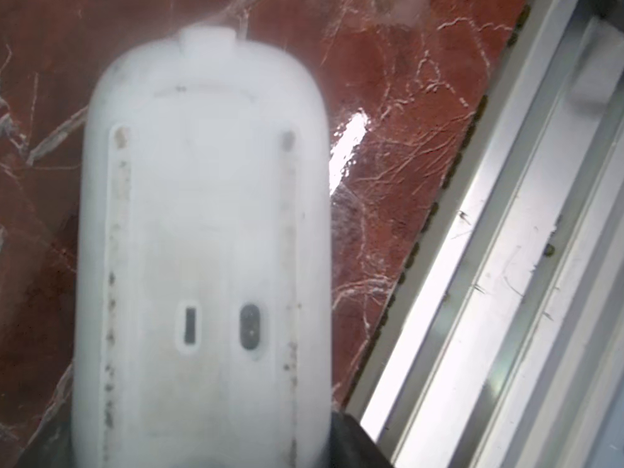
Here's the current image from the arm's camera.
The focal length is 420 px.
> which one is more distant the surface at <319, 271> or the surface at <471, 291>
surface at <471, 291>
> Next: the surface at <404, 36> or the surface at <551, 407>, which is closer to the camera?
surface at <404, 36>
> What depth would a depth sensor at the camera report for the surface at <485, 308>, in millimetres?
191
